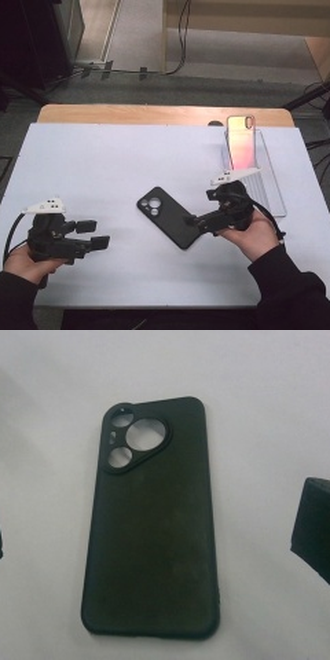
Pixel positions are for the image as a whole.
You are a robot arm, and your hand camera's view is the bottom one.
[INFO] camera range to the phone at (x=153, y=516) (centimeters): 19
[INFO] estimated width of the phone at (x=153, y=516) (centimeters): 8
